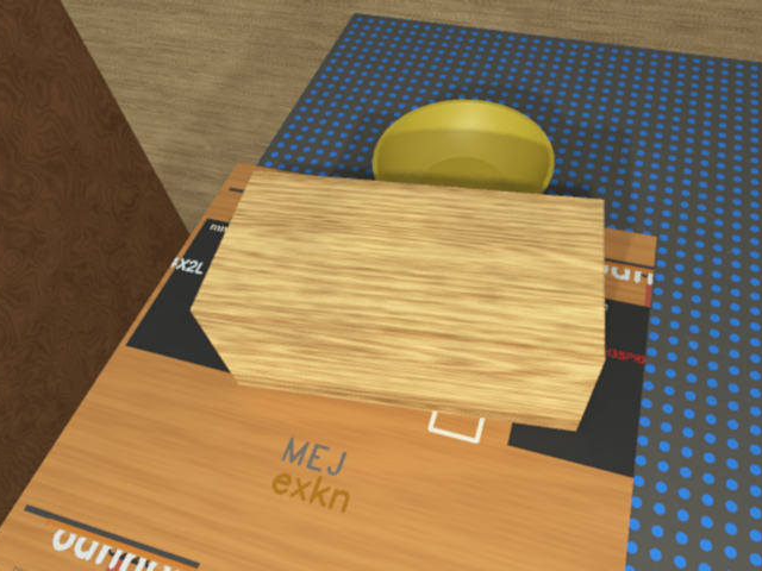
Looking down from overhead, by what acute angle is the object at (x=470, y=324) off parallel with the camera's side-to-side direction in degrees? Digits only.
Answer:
12
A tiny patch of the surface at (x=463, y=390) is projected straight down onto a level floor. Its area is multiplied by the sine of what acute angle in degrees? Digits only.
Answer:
0
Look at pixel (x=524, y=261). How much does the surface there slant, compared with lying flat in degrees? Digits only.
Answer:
0
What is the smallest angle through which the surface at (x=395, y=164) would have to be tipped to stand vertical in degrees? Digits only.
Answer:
39
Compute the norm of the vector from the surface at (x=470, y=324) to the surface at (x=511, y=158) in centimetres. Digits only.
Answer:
19
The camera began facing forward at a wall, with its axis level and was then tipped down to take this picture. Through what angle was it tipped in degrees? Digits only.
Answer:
54
